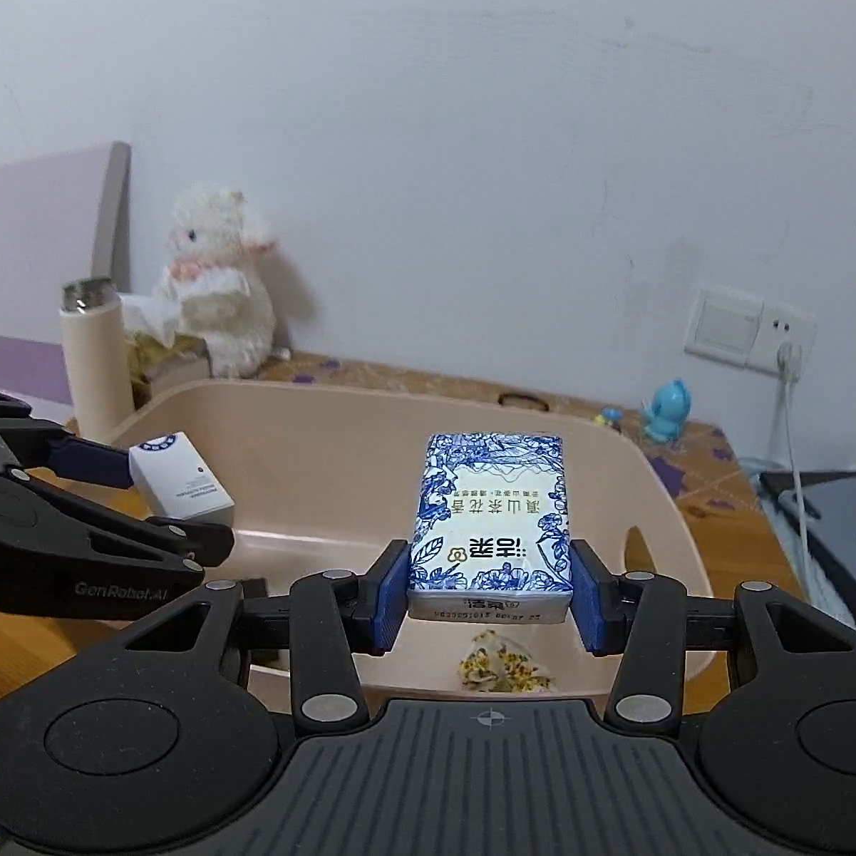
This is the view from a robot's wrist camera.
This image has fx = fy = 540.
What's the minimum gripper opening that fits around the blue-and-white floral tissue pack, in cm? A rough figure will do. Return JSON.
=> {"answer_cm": 4}
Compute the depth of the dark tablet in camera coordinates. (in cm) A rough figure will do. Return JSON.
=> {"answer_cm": 54}
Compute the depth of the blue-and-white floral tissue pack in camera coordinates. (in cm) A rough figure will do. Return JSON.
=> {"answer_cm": 13}
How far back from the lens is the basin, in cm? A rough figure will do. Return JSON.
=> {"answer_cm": 32}
